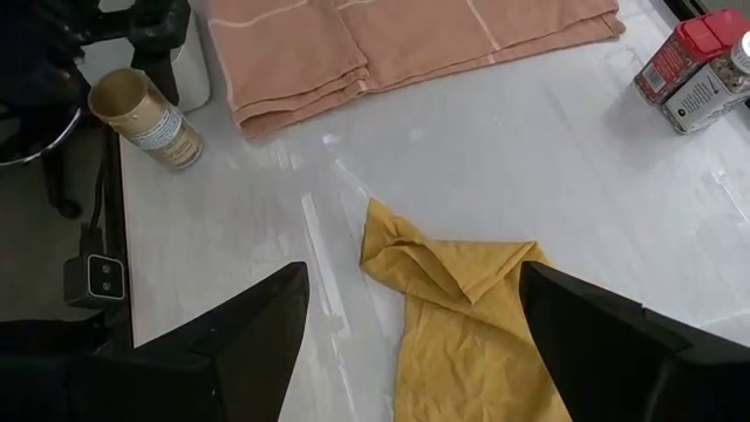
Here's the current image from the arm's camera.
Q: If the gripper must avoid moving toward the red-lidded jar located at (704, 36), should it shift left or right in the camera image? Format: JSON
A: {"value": "left"}
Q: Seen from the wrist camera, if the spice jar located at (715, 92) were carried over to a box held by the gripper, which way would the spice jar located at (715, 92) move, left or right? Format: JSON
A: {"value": "left"}
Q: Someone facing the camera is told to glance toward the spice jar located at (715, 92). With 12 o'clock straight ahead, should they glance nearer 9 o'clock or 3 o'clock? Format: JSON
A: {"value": "9 o'clock"}
